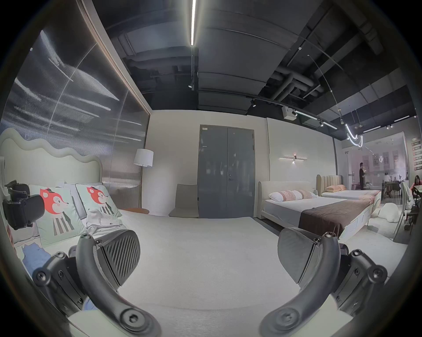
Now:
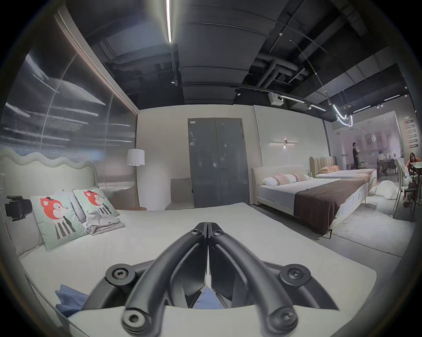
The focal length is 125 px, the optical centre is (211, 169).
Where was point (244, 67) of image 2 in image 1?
[262, 79]
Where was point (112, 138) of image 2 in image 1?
[122, 135]
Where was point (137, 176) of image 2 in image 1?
[143, 176]
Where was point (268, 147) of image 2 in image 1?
[278, 162]
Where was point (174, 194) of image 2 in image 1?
[179, 199]
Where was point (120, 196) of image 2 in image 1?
[124, 194]
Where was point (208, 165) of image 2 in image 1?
[216, 173]
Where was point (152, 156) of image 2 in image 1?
[161, 159]
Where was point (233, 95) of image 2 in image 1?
[247, 105]
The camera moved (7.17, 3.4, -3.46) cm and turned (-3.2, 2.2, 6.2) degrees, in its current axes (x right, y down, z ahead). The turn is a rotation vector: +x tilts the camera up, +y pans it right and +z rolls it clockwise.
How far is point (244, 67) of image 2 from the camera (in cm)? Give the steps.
Match in image 1: (262, 79)
Lens distortion: too large to triangulate
Estimated depth: about 174.6 cm
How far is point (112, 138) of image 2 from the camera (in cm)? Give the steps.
Match in image 1: (122, 135)
Lens distortion: too large to triangulate
Estimated depth: about 179.7 cm
